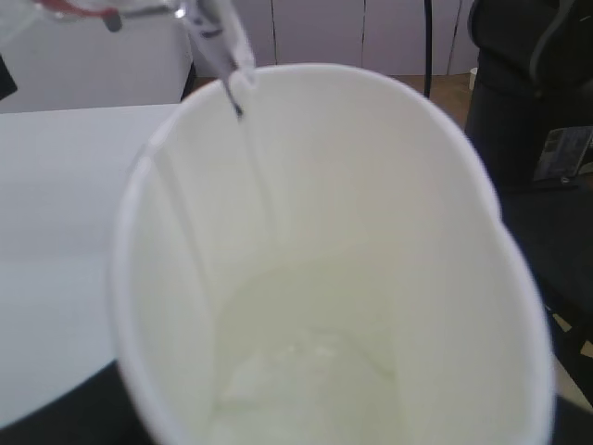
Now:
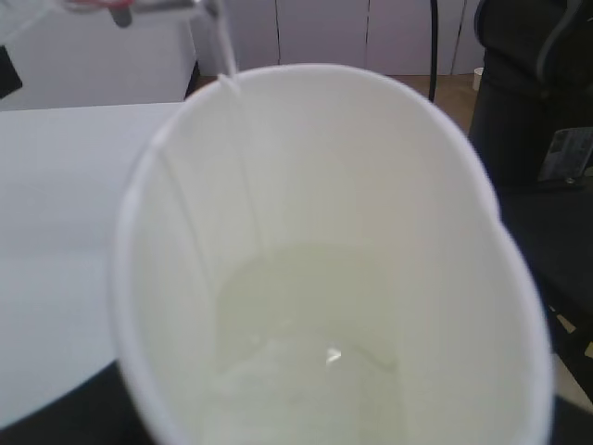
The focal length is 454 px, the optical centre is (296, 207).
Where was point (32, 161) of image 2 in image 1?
[28, 165]
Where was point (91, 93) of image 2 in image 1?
[87, 96]
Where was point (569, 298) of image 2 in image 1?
[565, 297]
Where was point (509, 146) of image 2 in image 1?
[504, 146]
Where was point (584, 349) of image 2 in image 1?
[580, 347]
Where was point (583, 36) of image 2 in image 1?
[576, 36]
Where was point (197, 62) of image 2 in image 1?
[193, 65]
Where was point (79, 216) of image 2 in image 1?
[75, 220]
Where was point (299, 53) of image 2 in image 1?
[296, 54]
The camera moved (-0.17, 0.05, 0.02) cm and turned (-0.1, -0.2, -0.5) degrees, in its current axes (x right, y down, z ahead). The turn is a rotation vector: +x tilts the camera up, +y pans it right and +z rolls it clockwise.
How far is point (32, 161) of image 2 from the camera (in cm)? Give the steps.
In image 1: (28, 165)
Lens distortion: small
Without the rotation = (28, 165) rotated by (0.1, 0.2, 0.5) degrees = (30, 162)
Shift in x = 30 - 32 = -2 px, too small to triangulate
Depth ≈ 49.3 cm
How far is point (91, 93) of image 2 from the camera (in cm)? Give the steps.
In image 1: (87, 96)
Lens distortion: small
Without the rotation = (87, 96) rotated by (0.1, 0.2, 0.5) degrees = (90, 94)
Shift in x = 90 - 91 = -1 px, too small to triangulate
Depth ≈ 116.4 cm
